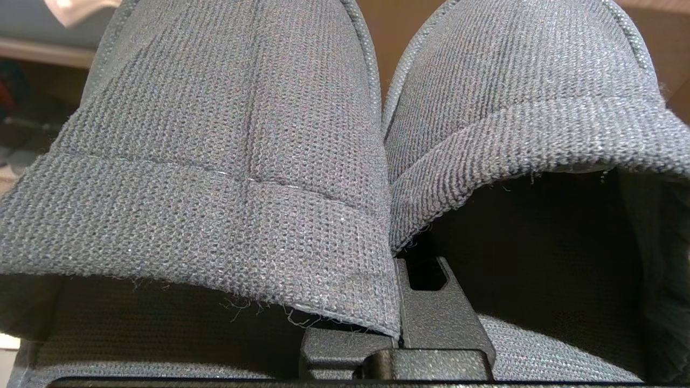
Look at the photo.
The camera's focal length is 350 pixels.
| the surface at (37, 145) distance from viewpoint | 853 millimetres |
